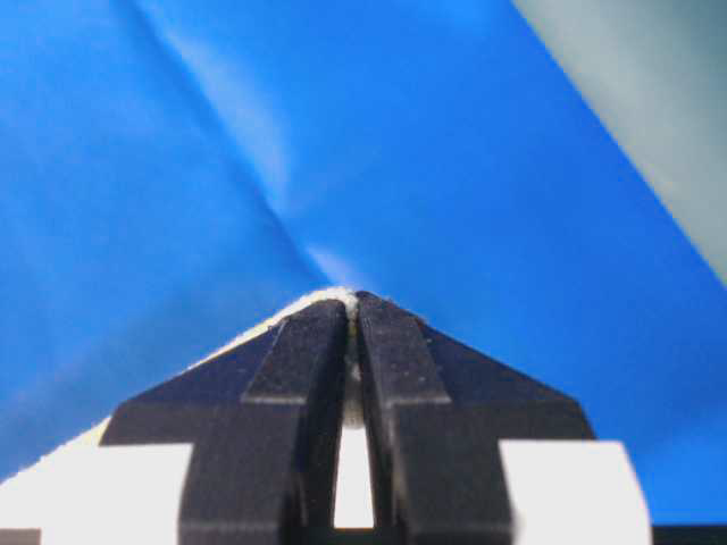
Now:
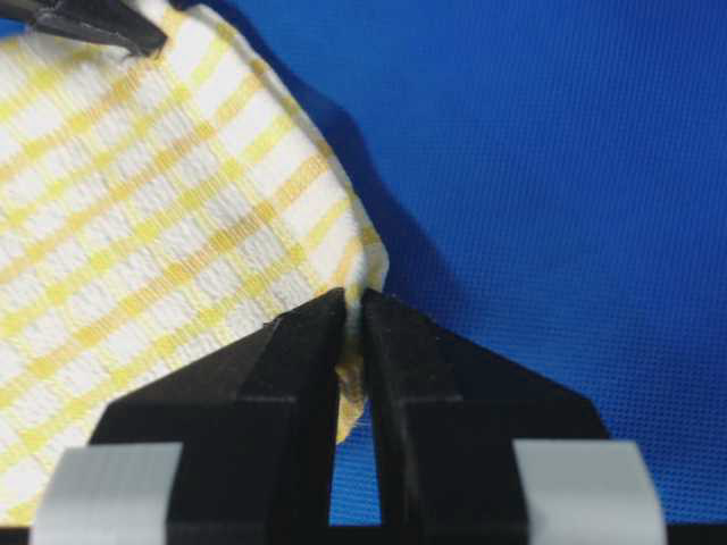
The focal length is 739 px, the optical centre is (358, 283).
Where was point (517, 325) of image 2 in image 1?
hidden
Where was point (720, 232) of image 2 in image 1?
[563, 308]
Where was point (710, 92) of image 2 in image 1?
[563, 214]
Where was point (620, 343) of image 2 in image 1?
hidden
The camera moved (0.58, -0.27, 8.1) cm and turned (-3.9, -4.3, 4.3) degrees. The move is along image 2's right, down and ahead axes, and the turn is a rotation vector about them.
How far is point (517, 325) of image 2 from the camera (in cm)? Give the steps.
Match in image 1: hidden, so can't triangulate
Depth ≈ 17.9 cm
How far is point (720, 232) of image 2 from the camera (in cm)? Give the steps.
Match in image 1: (563, 308)
Lens distortion: small
With the camera's turn undone = (563, 308) rotated by (3.9, 4.3, -4.3) degrees = (624, 240)
Shift in x = 624 − 720 = -96 px
Pixels from centre = 624 − 358 = 266 px
Depth = (focal length × move right − pixels from centre × move ahead) ÷ shift = (739 × 0.58 − 266 × 8.1) ÷ (-96) = (428.62 − 2154.6) ÷ (-96) = -1725.98 ÷ (-96) = 18.0 cm
